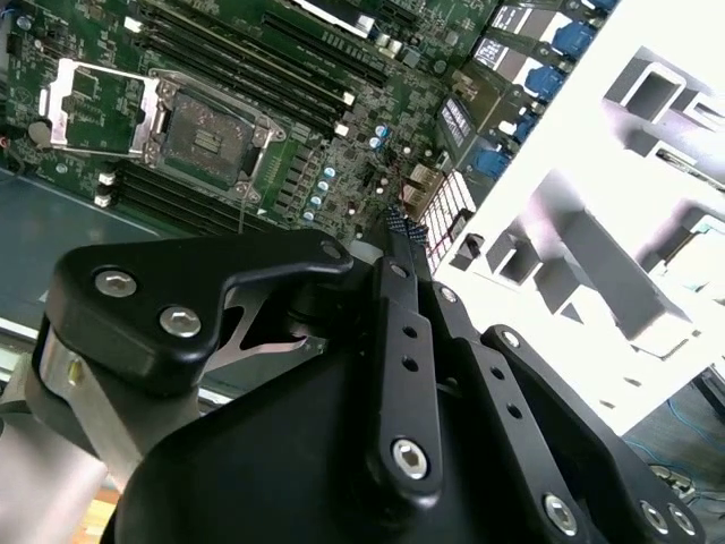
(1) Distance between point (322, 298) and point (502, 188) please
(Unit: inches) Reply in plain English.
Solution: distance from point (322, 298) to point (502, 188) is roughly 4.6 inches
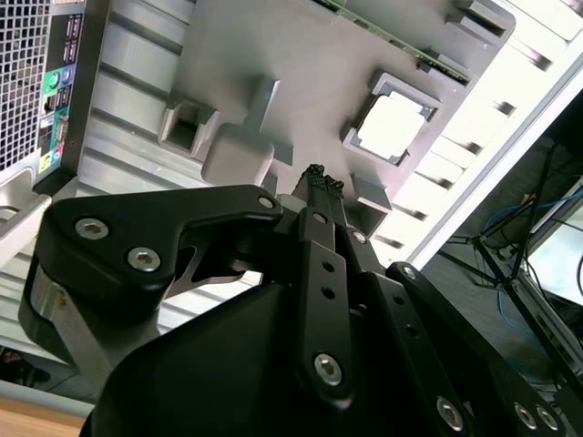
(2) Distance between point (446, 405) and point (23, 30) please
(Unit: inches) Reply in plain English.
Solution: distance from point (446, 405) to point (23, 30) is roughly 10.4 inches
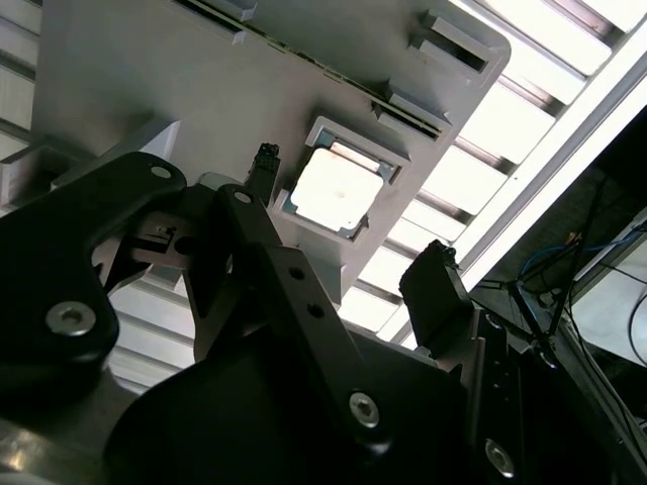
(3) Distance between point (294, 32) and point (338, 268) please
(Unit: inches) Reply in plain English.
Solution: distance from point (294, 32) to point (338, 268) is roughly 5.6 inches
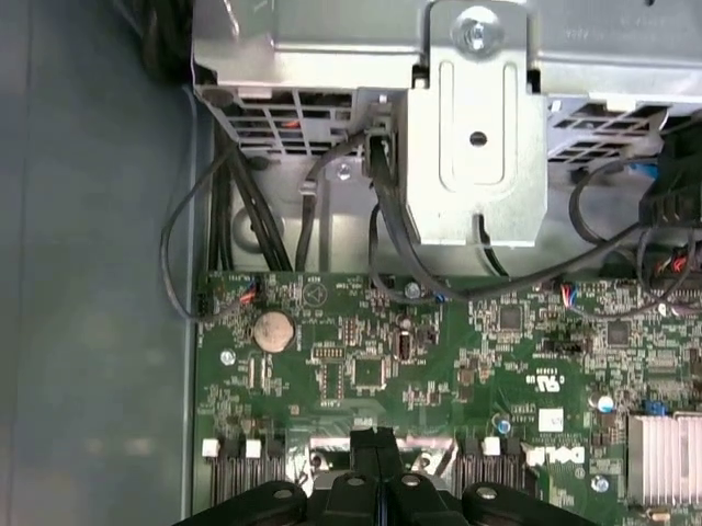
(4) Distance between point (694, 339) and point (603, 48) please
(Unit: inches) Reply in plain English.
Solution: distance from point (694, 339) to point (603, 48) is roughly 6.7 inches
